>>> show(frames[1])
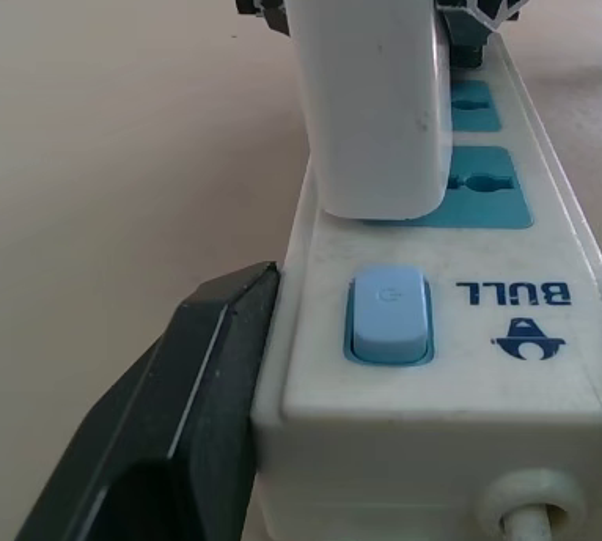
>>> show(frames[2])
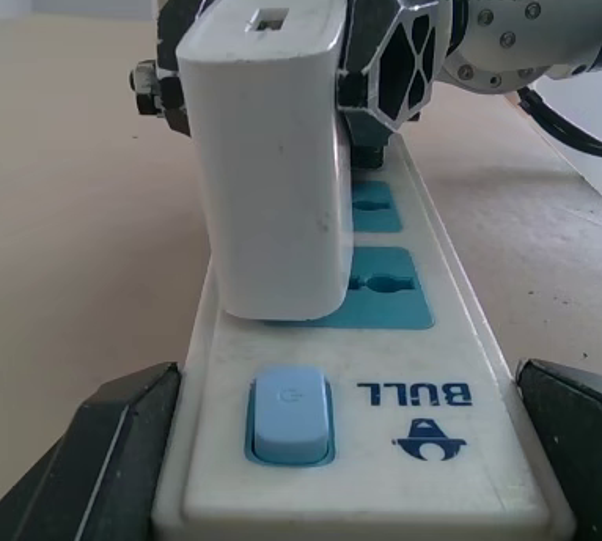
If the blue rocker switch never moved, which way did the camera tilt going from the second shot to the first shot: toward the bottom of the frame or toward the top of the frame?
toward the bottom of the frame
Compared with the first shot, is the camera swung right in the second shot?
yes
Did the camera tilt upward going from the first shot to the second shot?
yes
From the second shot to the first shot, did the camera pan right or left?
left
